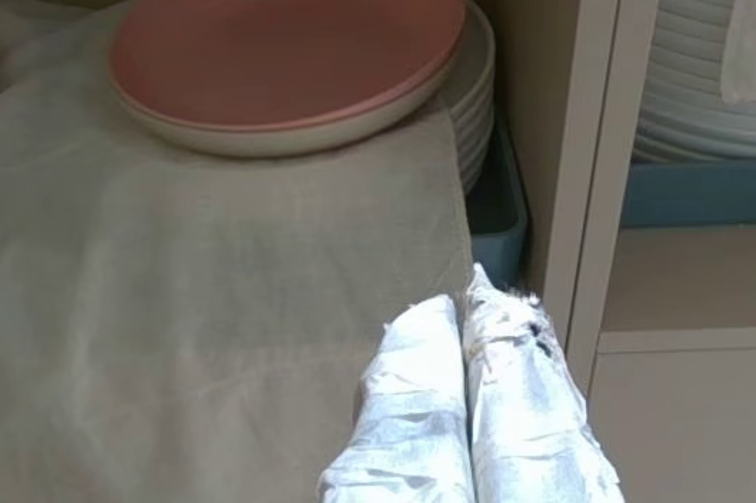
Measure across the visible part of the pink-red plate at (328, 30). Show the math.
Real size ≈ 19.0 cm
Edges: (110, 52), (464, 17)
Size in the image = √((464 − 110)² + (52 − 17)²) = 356 px
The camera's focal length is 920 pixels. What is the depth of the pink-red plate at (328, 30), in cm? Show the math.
Distance = focal length × real size / size in the image = 920 × 19.0 / 356 = 49.1 cm
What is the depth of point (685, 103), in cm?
47.7
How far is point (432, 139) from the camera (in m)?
0.446
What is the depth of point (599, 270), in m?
0.429
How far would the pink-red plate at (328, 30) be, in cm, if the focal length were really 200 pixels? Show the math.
Distance = focal length × real size / size in the image = 200 × 19.0 / 356 = 10.7 cm
